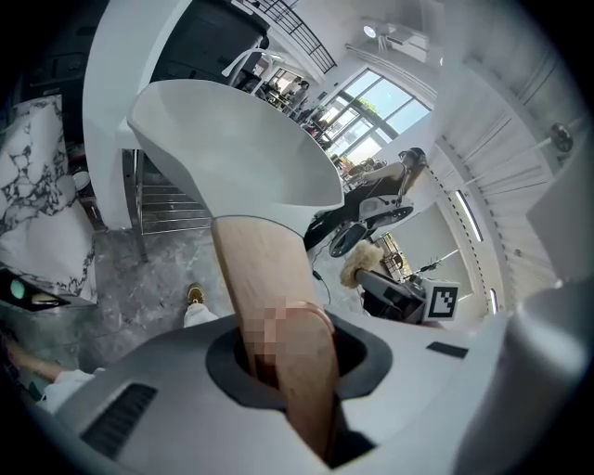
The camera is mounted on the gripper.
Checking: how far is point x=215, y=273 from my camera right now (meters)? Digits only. 0.902
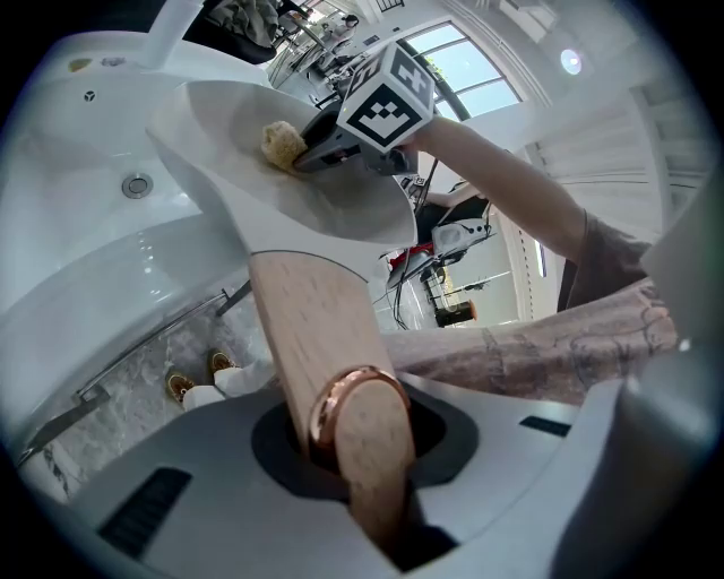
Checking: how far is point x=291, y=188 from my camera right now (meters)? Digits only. 0.215
